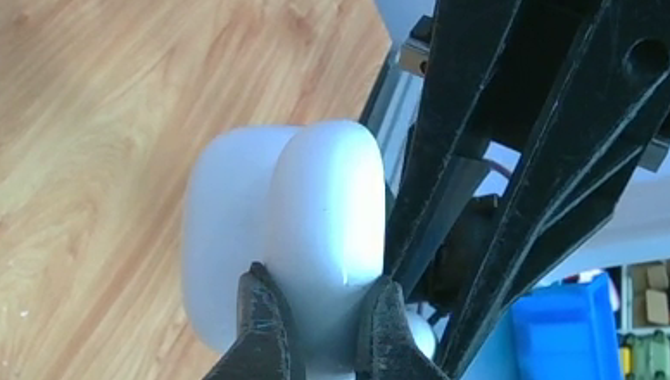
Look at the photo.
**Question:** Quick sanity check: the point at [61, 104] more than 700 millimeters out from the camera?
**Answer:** nope

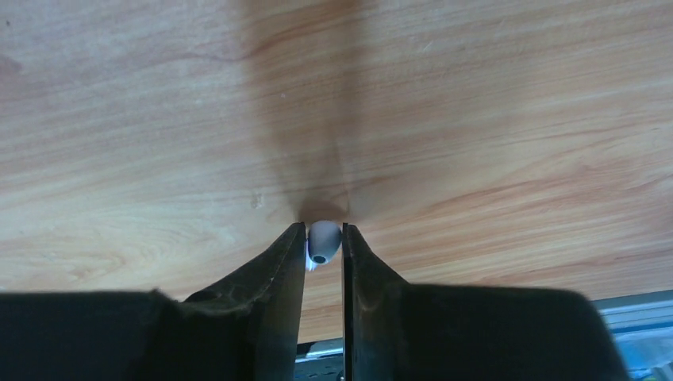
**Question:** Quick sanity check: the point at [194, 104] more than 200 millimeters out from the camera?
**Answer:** nope

